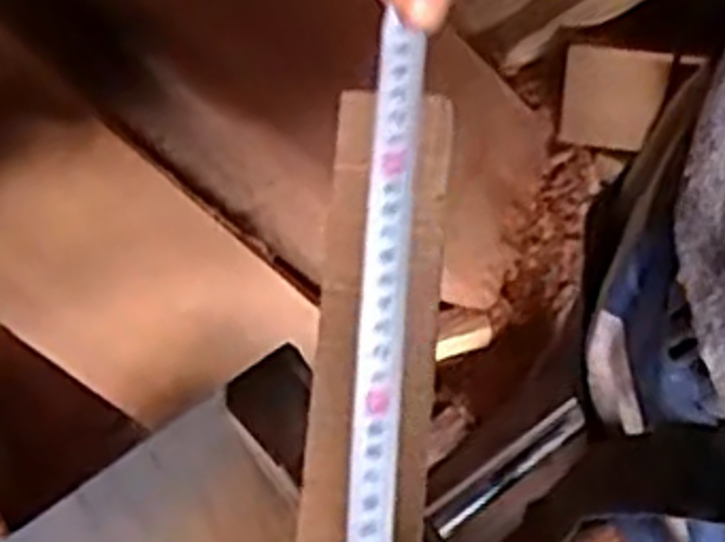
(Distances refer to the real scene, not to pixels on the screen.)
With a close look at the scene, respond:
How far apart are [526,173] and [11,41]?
560 mm

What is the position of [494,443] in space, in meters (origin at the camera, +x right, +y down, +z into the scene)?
(0.137, 0.180, 1.279)

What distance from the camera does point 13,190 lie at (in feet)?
3.631

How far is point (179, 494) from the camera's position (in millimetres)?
590

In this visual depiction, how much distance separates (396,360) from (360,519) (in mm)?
65

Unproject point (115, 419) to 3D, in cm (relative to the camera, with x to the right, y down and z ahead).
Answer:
(-26.2, 15.9, 130.9)

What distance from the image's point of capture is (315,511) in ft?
1.665

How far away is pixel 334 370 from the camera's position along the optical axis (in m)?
0.524

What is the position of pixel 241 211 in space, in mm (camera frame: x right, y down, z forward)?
(-120, -58, 1227)

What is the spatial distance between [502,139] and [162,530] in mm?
833

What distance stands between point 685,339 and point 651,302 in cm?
4.4

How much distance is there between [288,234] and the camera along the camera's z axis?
4.110 ft

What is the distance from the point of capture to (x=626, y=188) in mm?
516

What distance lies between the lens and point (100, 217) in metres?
1.125

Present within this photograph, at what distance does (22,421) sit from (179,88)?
0.384 metres

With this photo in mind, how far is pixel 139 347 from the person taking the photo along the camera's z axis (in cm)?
120.5

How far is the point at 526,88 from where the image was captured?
1347mm
